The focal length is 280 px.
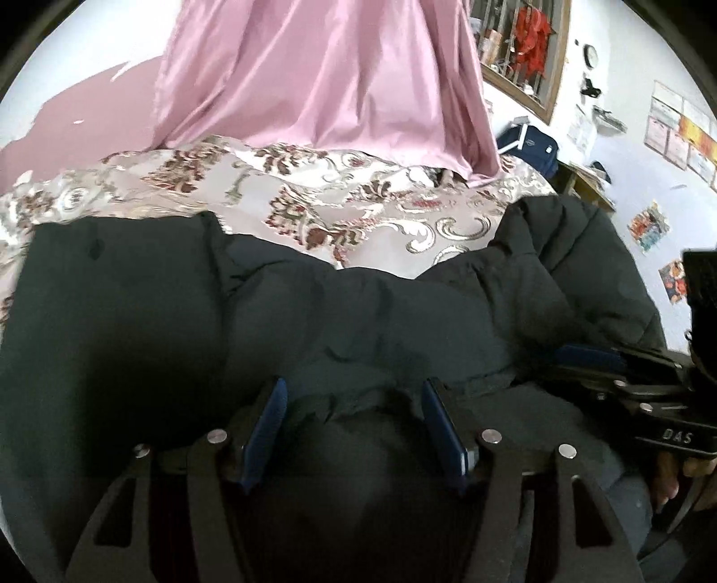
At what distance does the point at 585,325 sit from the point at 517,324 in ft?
0.208

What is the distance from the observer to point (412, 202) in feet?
1.089

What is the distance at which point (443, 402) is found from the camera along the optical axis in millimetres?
92

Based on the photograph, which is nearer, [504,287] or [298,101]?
[504,287]

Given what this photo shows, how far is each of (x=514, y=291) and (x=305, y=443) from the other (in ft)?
0.510

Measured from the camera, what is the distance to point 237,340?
0.115 metres

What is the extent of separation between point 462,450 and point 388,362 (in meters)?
0.067

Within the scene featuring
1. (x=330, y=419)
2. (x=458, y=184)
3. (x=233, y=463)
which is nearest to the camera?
(x=233, y=463)

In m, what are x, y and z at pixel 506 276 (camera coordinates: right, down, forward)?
(0.106, -0.025, 0.171)

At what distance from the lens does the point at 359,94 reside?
0.638 m

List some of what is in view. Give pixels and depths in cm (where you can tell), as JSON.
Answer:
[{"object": "barred window", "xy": [520, 40]}, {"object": "large dark padded jacket", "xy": [341, 322], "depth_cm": 13.3}, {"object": "navy bag", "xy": [533, 148], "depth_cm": 85.8}, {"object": "floral bedspread", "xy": [313, 197]}, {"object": "pink satin curtain", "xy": [322, 76], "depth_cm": 61.4}]

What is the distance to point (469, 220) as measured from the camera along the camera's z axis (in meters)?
0.288

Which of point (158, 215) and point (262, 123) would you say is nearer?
point (158, 215)

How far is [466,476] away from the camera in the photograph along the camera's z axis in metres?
0.063

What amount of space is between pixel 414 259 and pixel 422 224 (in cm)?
5.4

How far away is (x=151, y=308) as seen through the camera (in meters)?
0.099

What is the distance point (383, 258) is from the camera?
0.265 metres

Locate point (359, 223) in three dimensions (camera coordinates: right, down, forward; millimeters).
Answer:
(6, -102, 309)
